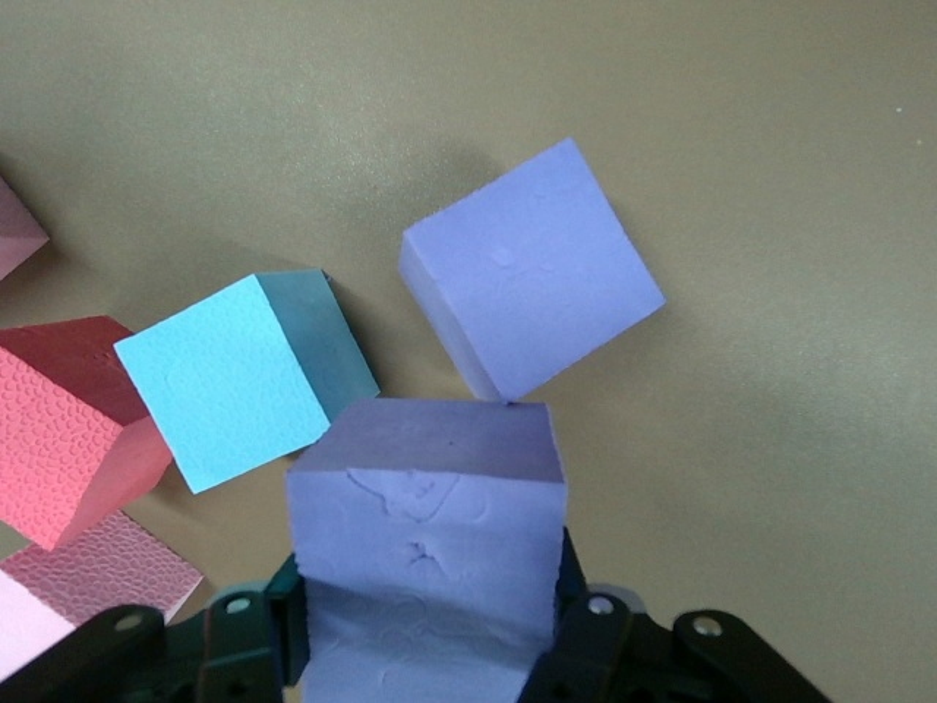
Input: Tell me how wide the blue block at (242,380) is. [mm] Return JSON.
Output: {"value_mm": 80}
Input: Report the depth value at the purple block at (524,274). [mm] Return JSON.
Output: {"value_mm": 171}
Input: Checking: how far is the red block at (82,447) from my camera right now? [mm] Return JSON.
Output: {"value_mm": 200}
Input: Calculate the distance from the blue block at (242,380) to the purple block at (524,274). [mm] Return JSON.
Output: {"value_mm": 102}
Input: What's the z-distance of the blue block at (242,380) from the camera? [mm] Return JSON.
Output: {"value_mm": 192}
